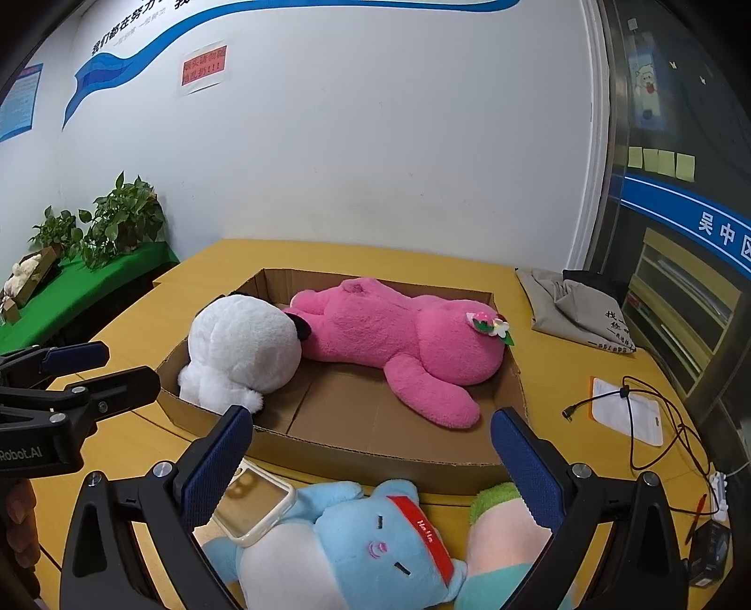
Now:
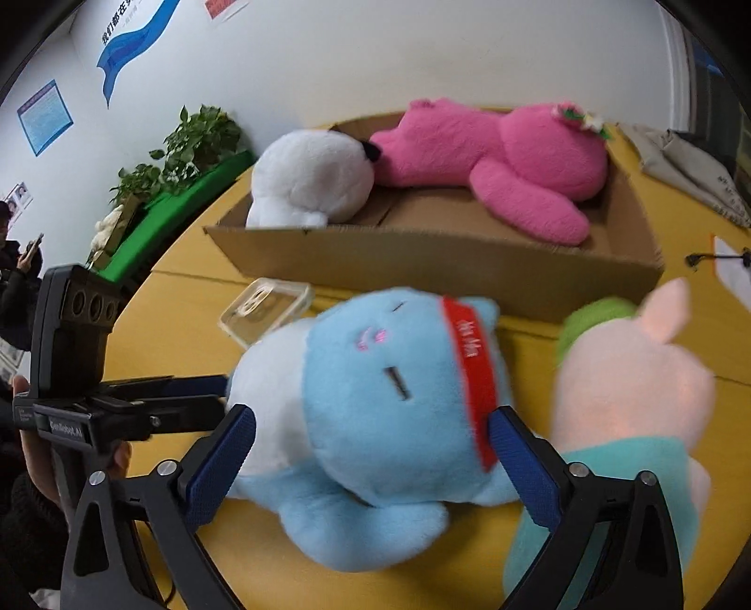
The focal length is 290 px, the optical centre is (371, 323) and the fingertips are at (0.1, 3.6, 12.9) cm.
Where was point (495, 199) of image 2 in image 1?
[406, 393]
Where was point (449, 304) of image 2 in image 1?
[405, 511]
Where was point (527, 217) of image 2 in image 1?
[430, 410]
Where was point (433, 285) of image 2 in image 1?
[365, 474]
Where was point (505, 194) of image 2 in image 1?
[415, 390]
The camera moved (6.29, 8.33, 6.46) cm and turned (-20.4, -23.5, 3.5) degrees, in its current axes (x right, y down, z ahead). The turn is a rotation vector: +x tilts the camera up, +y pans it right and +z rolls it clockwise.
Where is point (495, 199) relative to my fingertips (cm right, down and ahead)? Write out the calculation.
Match in image 1: (406, 393)
Lens distortion: too large to triangulate
Depth ~ 25.2 cm
Right of the camera ~ 12.4 cm
Down from the camera ~ -12.5 cm
Offset = (right, down, depth) - fingertips = (12.4, -12.5, 25.2) - (0.1, 3.6, 12.9) = (12.3, -16.1, 12.3) cm
Between the fingers? no
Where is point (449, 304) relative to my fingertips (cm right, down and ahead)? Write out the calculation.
Match in image 1: (405, 511)
Lens distortion: too large to triangulate
Depth ~ 13.3 cm
Right of the camera = (x - centre x) * depth / focal length = (449 - 371) * 13.3 / 290 = 3.6 cm
Down from the camera = (y - centre y) * depth / focal length = (304 - 323) * 13.3 / 290 = -0.9 cm
Offset = (right, down, depth) - fingertips = (3.6, -0.9, 13.3) - (0.1, 3.6, 12.9) = (3.5, -4.5, 0.4) cm
Between the fingers? no
